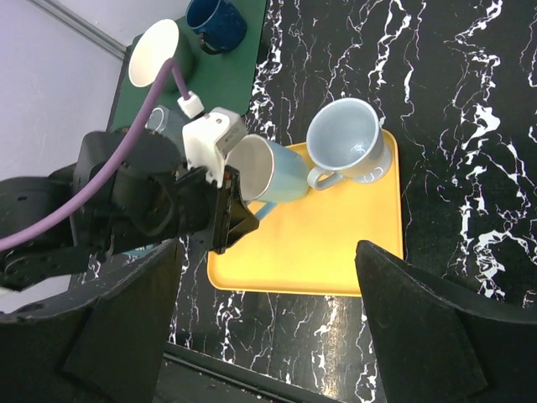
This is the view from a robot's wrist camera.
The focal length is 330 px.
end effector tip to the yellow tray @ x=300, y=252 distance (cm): 32
